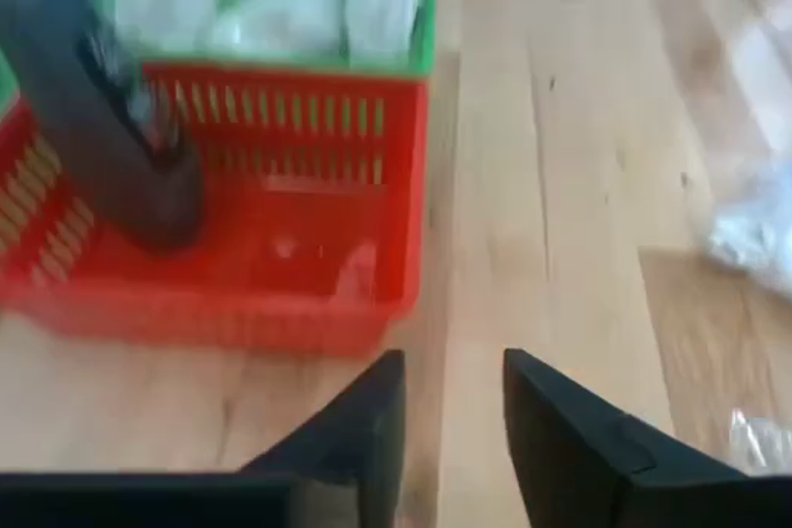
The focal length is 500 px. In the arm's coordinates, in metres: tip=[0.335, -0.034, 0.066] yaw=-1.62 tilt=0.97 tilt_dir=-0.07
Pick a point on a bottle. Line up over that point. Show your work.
Bottle: pixel (125, 151)
Spot straight below the gripper: (437, 469)
Error right in the image ≈ -0.108 m
Error up in the image ≈ 0.084 m
Image right, in the arm's axes = (cos(yaw), sin(yaw)) = (cos(-1.62), sin(-1.62)) = (-0.049, -0.999)
Image up, in the arm's axes = (-sin(yaw), cos(yaw)) = (0.999, -0.049)
Move = error right * image right + error up * image up = -0.108 * (-0.049, -0.999) + 0.084 * (0.999, -0.049) = (0.089, 0.104) m
Goal = tip + move = (0.335, -0.034) + (0.089, 0.104) = (0.424, 0.070) m
Distance to move = sqrt(0.089^2 + 0.104^2) = 0.137 m
Lined up before the move (within 0.02 m)? 0.137 >= 0.02, so no
